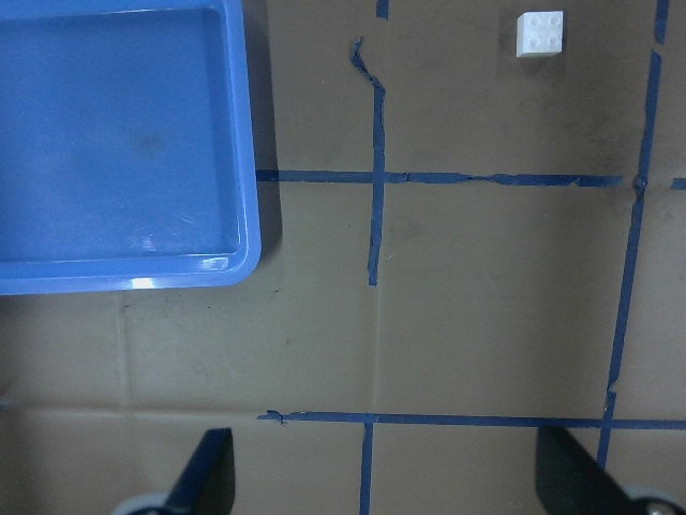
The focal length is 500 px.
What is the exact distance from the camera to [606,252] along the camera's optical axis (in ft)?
1.53

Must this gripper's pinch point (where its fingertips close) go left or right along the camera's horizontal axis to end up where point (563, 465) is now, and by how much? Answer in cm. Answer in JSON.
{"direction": "right", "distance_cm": 4.4}

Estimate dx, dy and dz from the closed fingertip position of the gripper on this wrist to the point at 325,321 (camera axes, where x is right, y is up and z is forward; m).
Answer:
(-0.031, -0.004, 0.324)

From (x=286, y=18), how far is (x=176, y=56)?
10.2 cm

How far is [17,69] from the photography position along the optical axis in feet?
1.45

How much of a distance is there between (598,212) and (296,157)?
282 mm

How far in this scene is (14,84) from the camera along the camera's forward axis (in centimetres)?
44.4

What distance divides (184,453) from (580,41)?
544mm

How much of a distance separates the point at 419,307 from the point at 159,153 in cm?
28.1

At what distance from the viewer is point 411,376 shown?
49.4 centimetres

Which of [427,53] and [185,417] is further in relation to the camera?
[185,417]

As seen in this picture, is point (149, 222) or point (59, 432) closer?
point (149, 222)

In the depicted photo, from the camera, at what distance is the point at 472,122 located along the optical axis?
444mm

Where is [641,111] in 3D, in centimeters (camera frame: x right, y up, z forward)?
(26.2, 13.0, 43.9)

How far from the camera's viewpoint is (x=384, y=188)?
457 millimetres

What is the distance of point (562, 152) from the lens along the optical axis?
17.63 inches

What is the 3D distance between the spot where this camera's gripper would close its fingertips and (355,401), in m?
0.35

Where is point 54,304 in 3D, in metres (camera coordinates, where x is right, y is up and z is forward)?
(-0.284, -0.046, 0.486)

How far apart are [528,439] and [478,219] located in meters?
0.23

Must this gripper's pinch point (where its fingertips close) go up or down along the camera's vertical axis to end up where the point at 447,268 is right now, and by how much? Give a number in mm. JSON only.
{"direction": "up", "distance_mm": 47}

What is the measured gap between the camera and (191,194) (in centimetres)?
46.1

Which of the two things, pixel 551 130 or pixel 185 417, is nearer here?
pixel 551 130

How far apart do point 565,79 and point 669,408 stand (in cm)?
33.8

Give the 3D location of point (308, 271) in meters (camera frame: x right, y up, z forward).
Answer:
(-0.035, -0.014, 0.474)

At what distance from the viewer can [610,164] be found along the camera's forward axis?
449 millimetres
